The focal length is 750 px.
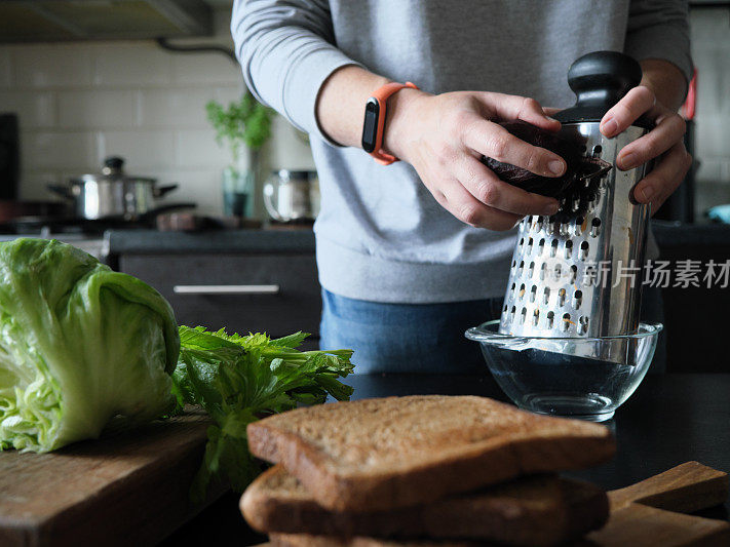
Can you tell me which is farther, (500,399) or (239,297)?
(239,297)

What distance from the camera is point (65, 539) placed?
38cm

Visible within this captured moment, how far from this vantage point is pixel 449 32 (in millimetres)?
1009

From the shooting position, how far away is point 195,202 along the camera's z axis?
2495 millimetres

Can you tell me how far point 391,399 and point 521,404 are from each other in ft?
0.68

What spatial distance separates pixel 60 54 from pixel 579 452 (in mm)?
2582

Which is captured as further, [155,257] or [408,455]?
[155,257]

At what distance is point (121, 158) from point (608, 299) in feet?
6.32

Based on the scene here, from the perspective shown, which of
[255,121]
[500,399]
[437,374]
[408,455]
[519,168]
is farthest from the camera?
[255,121]

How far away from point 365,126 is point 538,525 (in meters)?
0.54

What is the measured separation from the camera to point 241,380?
579mm

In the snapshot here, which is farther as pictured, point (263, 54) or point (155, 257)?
point (155, 257)

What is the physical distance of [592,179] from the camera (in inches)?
25.6

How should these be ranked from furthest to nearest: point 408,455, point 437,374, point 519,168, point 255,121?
point 255,121 → point 437,374 → point 519,168 → point 408,455

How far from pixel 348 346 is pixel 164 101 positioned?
1.69 meters

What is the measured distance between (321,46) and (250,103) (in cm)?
155

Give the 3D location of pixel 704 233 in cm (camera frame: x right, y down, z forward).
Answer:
(78, -9, 171)

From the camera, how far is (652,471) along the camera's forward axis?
1.73ft

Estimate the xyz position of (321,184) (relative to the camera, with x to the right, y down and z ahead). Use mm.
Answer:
(-65, -135, 1127)

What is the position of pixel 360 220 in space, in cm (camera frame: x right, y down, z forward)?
(-1, -8, 107)

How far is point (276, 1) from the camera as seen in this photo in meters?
1.00

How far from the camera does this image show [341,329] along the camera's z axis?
43.6 inches

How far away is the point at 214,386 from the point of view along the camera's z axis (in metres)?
0.57
